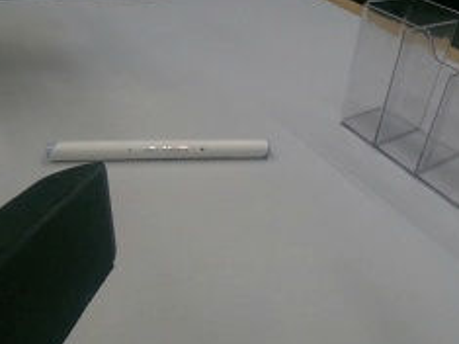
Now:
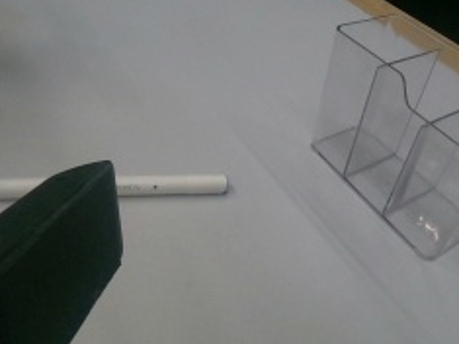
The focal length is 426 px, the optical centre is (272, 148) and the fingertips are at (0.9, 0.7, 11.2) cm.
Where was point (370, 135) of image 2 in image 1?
[394, 115]
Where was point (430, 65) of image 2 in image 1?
[453, 30]
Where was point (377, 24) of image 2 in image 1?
[401, 3]
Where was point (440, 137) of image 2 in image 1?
out of view
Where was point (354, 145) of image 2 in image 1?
[381, 121]
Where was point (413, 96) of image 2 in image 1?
[440, 53]
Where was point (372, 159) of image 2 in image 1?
[398, 132]
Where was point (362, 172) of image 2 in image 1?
[391, 142]
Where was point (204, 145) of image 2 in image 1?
[241, 121]
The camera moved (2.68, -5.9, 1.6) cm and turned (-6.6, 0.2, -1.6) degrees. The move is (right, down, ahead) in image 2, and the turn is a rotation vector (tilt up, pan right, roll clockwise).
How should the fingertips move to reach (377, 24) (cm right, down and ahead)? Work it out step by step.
Match in image 1: (401, 3)
Lens distortion: small
Corrected for the turn = (401, 3) rotated by (6.6, -0.2, 1.6) degrees = (410, -50)
Disparity in y = -50 - 24 = -74 px
Pixels from centre = -50 - 148 = -198 px
Depth = (focal length * move down - pixels from centre * move ahead) / disparity = (426 * (-5.9) - (-198) * 1.6) / (-74) = (-2513.4 - (-316.8)) / (-74) = -2196.6 / (-74) = 29.7 cm
Right of the camera = (x - centre x) * depth / focal length = (377 - 272) * 29.7 / 426 = 7.3 cm
Down from the camera = (y - centre y) * depth / focal length = (24 - 148) * 29.7 / 426 = -8.6 cm
Offset = (right, down, depth) - fingertips = (7.3, -8.6, 29.7) - (0.9, 0.7, 11.2) = (6.4, -9.3, 18.5) cm
Between the fingers? no
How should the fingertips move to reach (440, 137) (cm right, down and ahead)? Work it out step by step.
Match in image 1: out of view, so can't triangulate
Estimated depth ≈ 23.0 cm
Right of the camera = (x - centre x) * depth / focal length = (440 - 272) * 23.0 / 426 = 9.1 cm
Down from the camera = (y - centre y) * depth / focal length = (137 - 148) * 23.0 / 426 = -0.6 cm
Offset = (right, down, depth) - fingertips = (9.1, -0.6, 23.0) - (0.9, 0.7, 11.2) = (8.2, -1.3, 11.8) cm
Between the fingers? no
